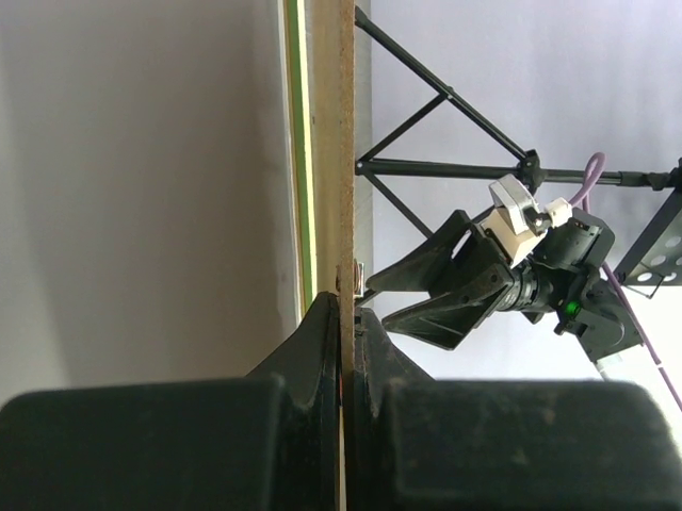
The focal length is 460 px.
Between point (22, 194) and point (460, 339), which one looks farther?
point (460, 339)

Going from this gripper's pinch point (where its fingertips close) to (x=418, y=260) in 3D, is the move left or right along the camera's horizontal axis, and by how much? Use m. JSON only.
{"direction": "right", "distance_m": 0.075}

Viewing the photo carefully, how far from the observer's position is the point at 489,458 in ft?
0.100

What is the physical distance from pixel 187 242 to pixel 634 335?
448mm

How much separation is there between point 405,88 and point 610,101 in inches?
13.37

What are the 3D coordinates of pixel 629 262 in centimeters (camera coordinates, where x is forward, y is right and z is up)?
(69.7, 45.2, -1.1)

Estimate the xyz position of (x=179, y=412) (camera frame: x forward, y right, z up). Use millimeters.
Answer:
(33, -12, -11)

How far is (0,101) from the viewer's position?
0.146 metres

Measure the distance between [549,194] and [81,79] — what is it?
779 mm

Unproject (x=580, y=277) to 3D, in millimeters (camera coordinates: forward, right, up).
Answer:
(471, 252, -23)

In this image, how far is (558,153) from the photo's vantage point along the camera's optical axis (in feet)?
2.562

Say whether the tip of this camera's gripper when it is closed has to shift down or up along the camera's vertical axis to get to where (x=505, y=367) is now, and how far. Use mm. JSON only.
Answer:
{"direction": "down", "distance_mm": 209}

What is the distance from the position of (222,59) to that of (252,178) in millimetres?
77

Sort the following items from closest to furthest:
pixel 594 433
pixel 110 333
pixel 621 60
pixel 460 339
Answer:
pixel 594 433, pixel 110 333, pixel 460 339, pixel 621 60

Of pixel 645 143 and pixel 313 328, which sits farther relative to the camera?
pixel 645 143

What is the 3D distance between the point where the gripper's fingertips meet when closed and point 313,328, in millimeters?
36

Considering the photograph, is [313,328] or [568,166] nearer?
[313,328]

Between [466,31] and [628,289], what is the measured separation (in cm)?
52.0

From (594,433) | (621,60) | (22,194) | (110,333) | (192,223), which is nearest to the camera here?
(594,433)

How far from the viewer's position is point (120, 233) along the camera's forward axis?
0.201m

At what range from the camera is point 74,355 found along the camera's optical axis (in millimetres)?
179

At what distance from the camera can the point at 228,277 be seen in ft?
0.959

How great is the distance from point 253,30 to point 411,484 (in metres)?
0.336

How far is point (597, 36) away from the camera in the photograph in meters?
0.716

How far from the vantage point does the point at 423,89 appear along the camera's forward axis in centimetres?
77.9

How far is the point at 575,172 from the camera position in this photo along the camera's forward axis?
0.639 m

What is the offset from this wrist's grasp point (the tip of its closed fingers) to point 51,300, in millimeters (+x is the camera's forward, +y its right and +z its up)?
(19, -107, 2)
